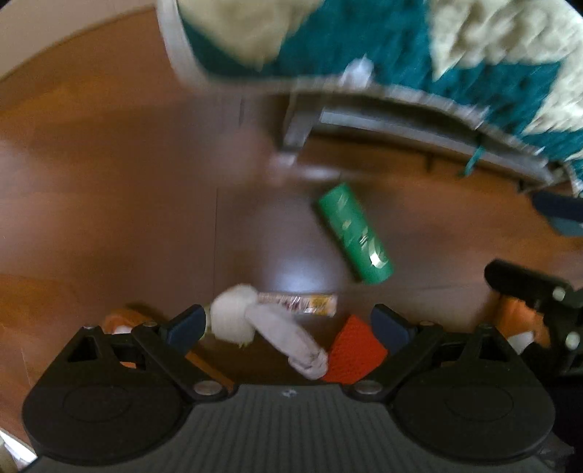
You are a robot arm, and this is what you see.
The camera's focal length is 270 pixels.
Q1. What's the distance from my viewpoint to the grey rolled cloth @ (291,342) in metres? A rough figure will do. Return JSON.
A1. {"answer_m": 0.33}

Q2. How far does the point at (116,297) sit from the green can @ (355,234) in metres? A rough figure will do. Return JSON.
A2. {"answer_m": 0.34}

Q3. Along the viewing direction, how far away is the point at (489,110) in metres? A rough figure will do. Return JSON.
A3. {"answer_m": 0.17}

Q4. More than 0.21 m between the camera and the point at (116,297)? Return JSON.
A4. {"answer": true}

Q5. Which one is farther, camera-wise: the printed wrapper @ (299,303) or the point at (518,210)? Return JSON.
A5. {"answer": "point at (518,210)"}

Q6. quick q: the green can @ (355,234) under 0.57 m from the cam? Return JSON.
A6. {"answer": true}

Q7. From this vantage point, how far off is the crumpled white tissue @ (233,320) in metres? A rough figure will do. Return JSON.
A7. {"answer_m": 0.33}

